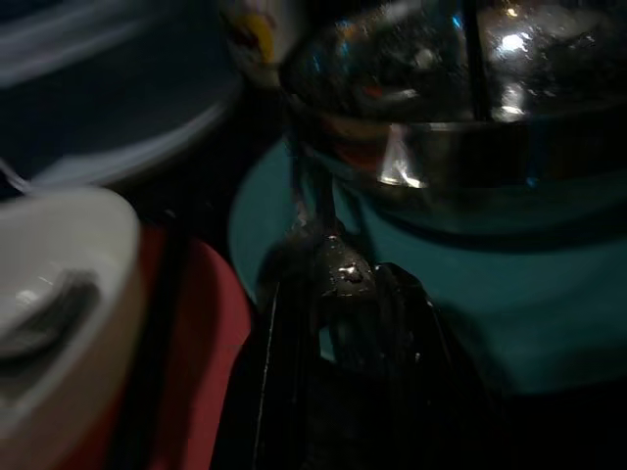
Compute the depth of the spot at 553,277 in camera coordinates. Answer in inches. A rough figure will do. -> Approximately 5 in.
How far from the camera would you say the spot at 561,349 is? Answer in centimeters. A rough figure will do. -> Approximately 11 cm.
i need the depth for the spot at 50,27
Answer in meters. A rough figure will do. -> Approximately 0.22 m.
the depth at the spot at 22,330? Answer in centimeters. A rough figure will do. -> Approximately 17 cm.
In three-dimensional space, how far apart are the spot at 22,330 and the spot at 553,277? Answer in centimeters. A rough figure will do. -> Approximately 21 cm.
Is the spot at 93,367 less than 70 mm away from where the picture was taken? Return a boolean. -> False
